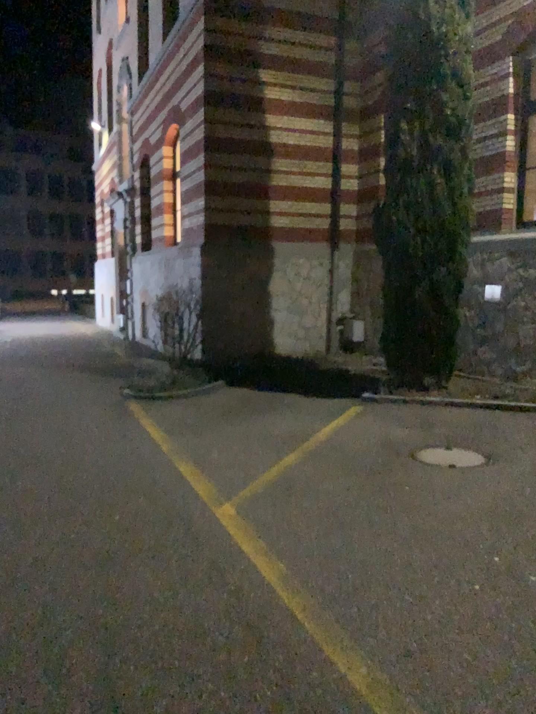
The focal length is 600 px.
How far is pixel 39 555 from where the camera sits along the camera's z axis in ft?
11.6

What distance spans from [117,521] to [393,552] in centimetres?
182

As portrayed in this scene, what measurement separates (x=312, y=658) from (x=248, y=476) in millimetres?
2350

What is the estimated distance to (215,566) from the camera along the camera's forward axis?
10.9 ft

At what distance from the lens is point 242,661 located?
8.16ft

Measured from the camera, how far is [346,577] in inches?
124

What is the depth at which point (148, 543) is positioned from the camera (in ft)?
12.0

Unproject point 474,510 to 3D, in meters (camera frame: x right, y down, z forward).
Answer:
(1.40, 1.09, 4.03)

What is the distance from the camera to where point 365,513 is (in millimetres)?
4043

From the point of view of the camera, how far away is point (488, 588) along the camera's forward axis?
3008 mm

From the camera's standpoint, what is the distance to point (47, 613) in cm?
290

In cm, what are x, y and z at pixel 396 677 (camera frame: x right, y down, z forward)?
(51, 129, 235)

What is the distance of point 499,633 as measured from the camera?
2.63 meters

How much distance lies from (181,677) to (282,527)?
1505 millimetres

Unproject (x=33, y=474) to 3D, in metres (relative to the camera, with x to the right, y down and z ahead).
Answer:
(-1.91, 1.03, 4.91)
